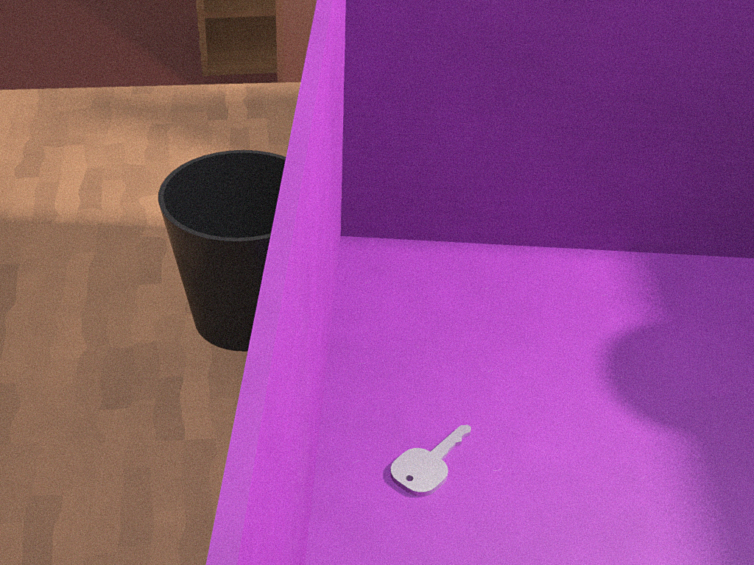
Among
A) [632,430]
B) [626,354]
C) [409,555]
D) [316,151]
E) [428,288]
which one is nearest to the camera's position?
[316,151]

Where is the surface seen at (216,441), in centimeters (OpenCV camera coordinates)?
(-8.5, 8.5, 55.9)

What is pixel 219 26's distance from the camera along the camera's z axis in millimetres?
2575

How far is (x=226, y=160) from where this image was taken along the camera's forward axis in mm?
615

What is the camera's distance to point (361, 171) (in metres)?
0.67

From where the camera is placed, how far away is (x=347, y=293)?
0.65 m

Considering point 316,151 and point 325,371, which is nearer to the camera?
point 316,151

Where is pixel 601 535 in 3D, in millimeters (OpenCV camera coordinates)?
(110, 124, 515)

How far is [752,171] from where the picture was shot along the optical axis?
25.83 inches

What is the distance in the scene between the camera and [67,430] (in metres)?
0.56

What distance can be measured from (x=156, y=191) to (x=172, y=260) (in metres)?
0.08

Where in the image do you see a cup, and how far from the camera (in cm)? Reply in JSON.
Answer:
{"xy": [217, 263], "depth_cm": 56.1}

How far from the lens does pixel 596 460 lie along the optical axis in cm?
55.4

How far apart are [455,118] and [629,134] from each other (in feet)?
0.35

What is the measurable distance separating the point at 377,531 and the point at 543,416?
122 mm

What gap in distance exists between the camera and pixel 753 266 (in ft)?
2.27

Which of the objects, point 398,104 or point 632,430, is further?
point 398,104

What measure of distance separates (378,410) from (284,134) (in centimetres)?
30.3
